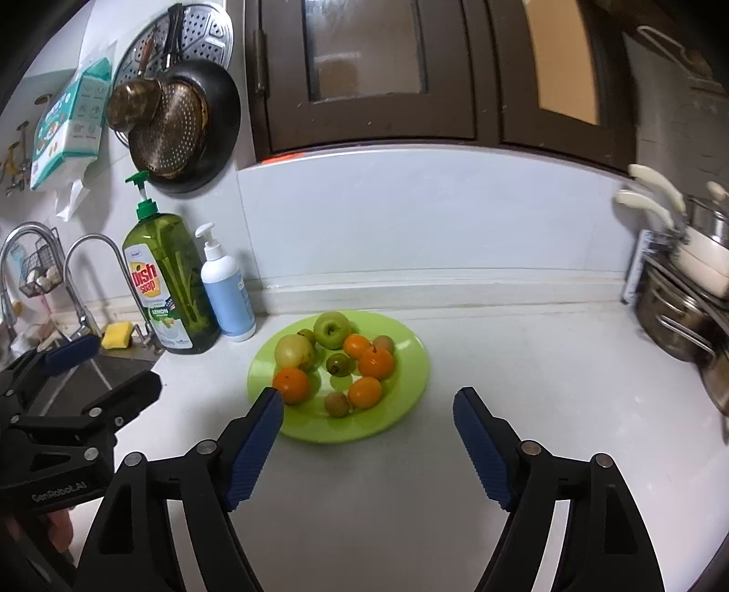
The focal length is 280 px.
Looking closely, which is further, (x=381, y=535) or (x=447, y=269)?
(x=447, y=269)

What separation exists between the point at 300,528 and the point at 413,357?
229 millimetres

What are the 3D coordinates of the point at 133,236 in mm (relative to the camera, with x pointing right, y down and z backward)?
(-327, -108, -279)

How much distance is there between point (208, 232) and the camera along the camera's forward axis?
0.331m

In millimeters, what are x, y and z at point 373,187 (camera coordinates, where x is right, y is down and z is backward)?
(8, -175, -363)

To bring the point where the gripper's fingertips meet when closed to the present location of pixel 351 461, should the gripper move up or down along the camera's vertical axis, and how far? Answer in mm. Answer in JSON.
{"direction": "down", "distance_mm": 106}

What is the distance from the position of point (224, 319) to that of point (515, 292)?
0.467 meters

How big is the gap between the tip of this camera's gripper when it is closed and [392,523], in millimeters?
152

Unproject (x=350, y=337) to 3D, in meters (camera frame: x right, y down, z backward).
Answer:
(-0.022, 0.030, -0.350)

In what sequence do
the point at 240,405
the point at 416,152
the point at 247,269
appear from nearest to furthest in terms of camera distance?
1. the point at 240,405
2. the point at 416,152
3. the point at 247,269

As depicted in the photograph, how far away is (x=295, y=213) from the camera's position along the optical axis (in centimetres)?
38.8

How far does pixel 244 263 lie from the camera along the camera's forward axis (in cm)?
43.6

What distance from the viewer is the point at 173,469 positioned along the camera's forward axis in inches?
2.38

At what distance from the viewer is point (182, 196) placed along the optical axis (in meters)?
0.364

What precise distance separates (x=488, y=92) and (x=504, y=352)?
0.409 m

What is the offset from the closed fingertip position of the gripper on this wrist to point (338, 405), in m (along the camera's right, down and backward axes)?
(-0.031, 0.058, -0.146)

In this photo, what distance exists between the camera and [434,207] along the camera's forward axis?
0.376 metres

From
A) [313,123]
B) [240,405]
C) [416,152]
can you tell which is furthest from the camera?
[313,123]

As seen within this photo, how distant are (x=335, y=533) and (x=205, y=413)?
21.8 cm

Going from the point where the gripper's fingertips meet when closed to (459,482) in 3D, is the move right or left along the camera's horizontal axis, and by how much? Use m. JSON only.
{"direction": "right", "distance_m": 0.082}

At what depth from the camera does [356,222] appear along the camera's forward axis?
394mm

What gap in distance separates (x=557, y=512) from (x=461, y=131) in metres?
0.513

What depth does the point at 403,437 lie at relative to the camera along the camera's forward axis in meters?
0.262

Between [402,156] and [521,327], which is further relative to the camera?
[521,327]

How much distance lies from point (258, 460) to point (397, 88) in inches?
19.46

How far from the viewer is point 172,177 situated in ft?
1.019
